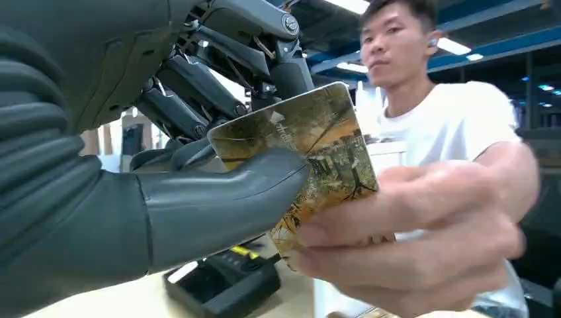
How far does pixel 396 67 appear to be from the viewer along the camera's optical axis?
625 mm

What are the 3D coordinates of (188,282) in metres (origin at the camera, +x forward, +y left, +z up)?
(0.460, 0.148, -0.197)

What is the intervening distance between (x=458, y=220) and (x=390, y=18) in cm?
58.5

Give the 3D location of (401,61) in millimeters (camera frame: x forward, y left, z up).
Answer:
(618, -262, 212)

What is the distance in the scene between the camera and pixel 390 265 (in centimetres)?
11.9

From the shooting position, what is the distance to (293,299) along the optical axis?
18.04 inches

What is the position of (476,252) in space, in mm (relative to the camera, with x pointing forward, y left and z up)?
(119, -82, -38)

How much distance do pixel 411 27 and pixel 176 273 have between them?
2.168ft

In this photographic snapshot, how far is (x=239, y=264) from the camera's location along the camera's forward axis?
48.3 cm

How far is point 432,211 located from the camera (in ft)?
0.386

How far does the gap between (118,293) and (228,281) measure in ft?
0.779

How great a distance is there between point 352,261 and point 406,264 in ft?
0.071

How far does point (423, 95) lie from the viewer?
64.4 centimetres

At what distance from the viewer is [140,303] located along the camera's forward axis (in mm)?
483

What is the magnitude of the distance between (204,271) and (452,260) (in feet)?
1.452

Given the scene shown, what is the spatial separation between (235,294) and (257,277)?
1.67 inches

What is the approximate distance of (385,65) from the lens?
0.629m

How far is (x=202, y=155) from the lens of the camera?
16.0 cm
